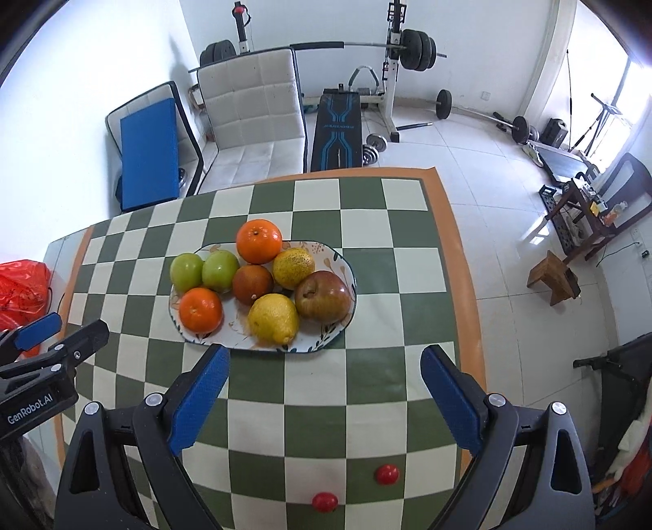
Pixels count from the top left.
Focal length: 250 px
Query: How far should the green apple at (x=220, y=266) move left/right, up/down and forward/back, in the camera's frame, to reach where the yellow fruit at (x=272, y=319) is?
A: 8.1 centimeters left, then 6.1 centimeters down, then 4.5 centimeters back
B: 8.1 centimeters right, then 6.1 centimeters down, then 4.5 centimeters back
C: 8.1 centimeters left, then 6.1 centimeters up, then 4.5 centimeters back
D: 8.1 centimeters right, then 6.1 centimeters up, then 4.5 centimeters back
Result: B
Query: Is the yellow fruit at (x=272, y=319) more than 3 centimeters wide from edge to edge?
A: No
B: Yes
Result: B
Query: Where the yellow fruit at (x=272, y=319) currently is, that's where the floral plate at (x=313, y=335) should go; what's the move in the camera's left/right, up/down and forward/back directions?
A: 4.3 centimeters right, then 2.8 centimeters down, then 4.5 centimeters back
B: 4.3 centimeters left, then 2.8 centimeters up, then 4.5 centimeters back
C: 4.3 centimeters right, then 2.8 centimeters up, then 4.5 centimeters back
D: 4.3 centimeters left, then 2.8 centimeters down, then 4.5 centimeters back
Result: B
